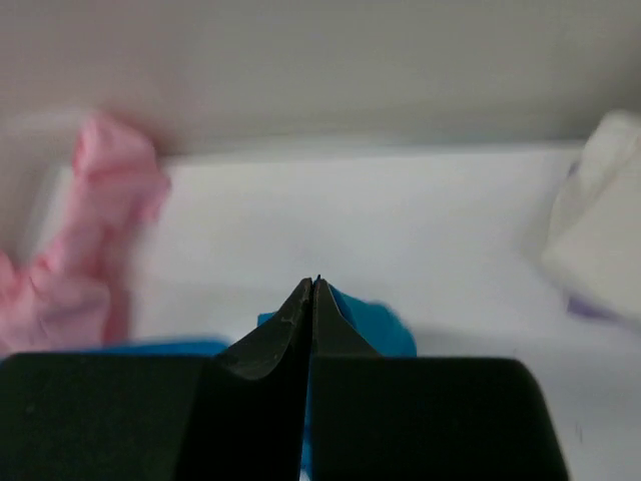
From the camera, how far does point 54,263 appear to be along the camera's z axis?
0.55 m

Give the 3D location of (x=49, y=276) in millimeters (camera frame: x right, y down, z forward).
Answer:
(-386, 53, 536)

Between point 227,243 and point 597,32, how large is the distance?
0.54m

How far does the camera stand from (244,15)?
44.0cm

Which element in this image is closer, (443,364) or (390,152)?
(443,364)

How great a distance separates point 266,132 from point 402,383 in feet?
2.19

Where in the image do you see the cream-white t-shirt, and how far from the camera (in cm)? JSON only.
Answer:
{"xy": [601, 220], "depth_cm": 42.6}

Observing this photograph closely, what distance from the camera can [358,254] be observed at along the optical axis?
0.56m

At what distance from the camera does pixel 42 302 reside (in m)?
0.52

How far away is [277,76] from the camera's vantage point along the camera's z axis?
532mm

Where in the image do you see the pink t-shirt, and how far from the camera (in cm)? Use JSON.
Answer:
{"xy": [90, 241], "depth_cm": 58.3}

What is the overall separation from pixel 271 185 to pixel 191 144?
0.639ft

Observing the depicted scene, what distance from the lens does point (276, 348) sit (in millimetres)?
84

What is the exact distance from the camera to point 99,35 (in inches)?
19.37

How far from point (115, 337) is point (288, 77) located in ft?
1.55

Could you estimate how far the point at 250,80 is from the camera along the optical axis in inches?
21.45

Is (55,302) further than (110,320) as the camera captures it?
No

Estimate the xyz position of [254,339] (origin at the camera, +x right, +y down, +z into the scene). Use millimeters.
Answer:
(-17, 23, 90)

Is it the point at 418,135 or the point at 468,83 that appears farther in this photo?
the point at 418,135

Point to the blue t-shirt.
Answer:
[376,326]
